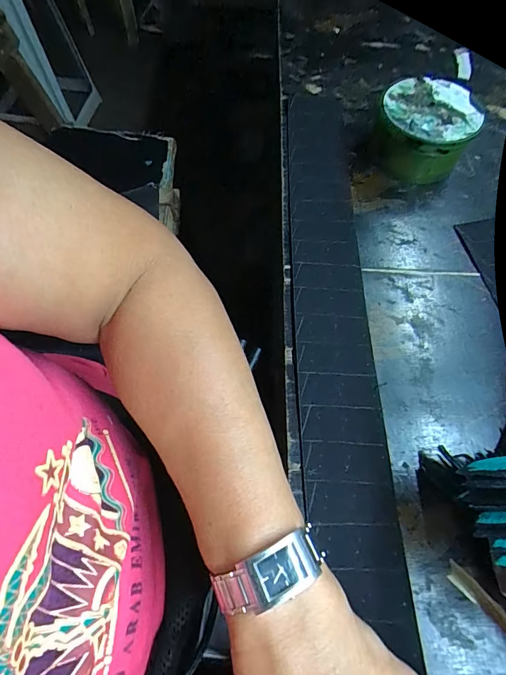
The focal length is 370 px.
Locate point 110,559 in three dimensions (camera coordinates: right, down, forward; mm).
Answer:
(-73, 113, 189)

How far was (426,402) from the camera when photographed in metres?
0.297

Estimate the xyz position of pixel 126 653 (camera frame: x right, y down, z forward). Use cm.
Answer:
(-6.8, 17.0, 19.9)

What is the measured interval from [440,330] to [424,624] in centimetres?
21.7

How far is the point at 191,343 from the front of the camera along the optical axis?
0.650 ft

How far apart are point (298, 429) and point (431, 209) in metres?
0.266

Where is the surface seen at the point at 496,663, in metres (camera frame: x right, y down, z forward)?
(0.149, 0.200, 0.228)

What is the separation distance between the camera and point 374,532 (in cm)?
25.7

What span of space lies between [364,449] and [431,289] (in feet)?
0.544

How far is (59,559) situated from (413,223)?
0.387m

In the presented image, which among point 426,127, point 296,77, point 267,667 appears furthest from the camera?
point 296,77

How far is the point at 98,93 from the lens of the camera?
1716mm

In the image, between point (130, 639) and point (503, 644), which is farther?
point (503, 644)

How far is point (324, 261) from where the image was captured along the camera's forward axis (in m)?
0.352

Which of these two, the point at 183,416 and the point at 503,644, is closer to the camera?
the point at 183,416

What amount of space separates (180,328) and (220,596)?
131 millimetres

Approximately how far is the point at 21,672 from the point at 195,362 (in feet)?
0.467

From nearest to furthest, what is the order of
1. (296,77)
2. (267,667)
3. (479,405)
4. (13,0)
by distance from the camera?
(267,667)
(479,405)
(296,77)
(13,0)

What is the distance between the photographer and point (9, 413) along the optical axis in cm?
14.9

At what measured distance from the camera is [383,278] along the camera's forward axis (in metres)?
0.346

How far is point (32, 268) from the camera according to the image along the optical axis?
16.9 centimetres

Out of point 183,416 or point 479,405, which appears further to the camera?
point 479,405

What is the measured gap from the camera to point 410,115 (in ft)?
1.187
